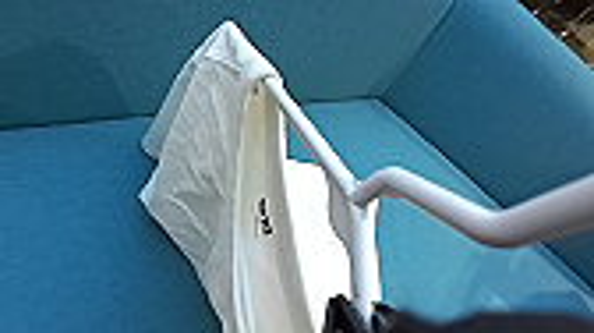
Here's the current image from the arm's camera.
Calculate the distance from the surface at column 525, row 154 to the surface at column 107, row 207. ~88.0 cm
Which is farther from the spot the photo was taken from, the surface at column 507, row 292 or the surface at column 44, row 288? the surface at column 507, row 292
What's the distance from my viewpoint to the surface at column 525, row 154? ~76.3 cm
